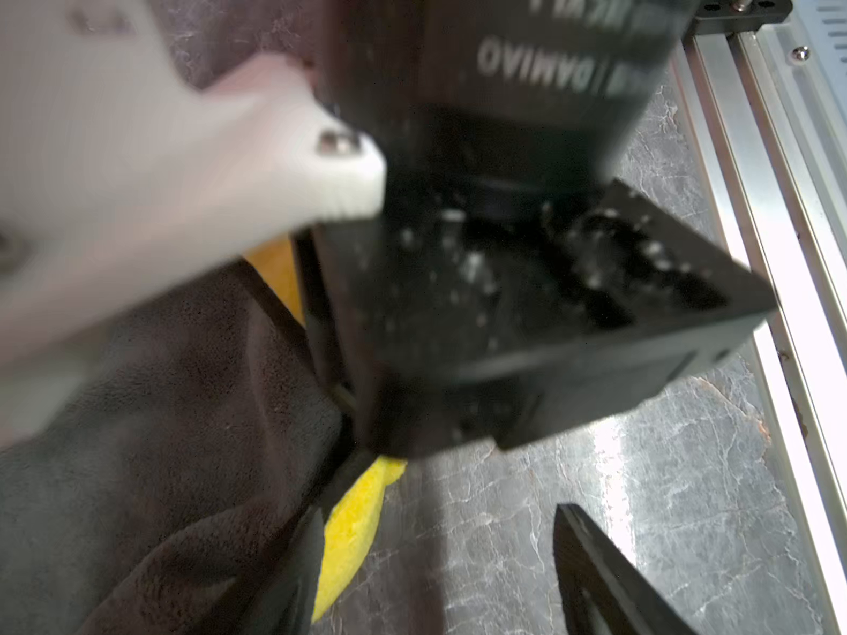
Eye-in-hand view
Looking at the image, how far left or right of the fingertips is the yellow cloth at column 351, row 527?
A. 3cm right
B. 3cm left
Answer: B
